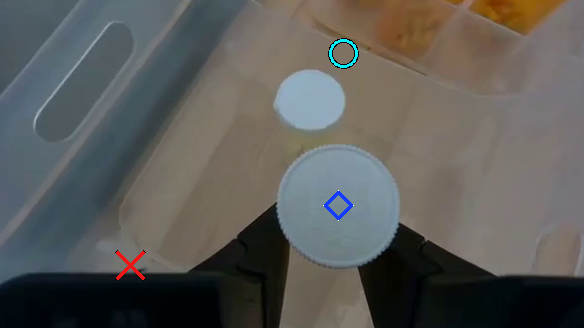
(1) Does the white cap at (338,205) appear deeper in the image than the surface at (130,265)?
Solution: No.
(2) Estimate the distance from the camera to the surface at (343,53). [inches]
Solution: Approximately 7.7 inches.
